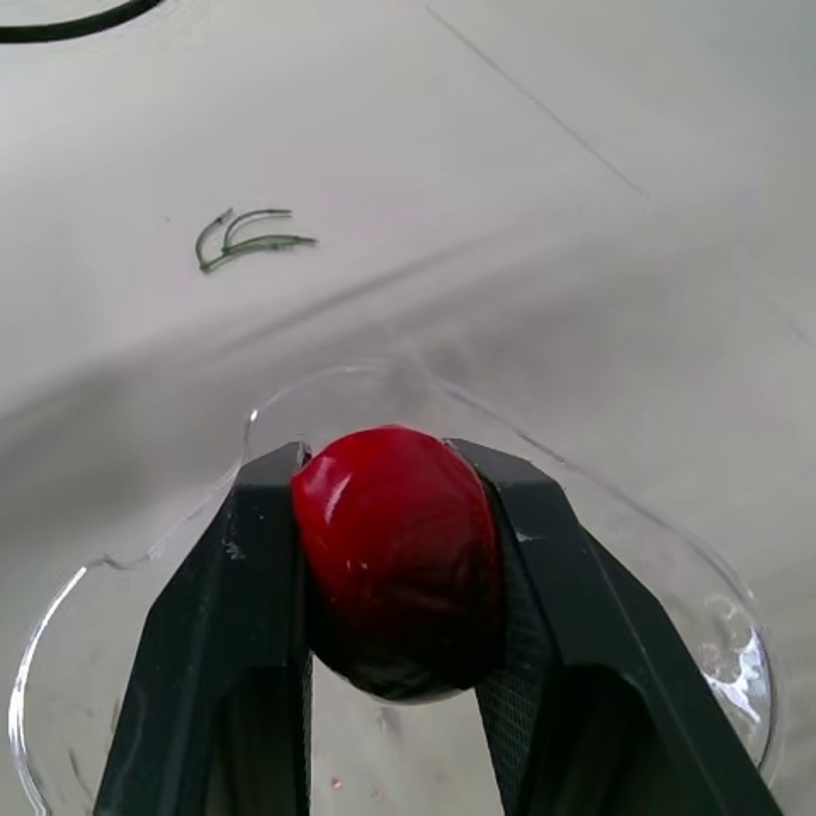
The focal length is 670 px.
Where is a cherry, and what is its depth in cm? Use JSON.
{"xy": [393, 514], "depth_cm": 6.7}
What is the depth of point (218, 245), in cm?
33.7
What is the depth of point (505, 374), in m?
0.266
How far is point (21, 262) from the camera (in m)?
0.356
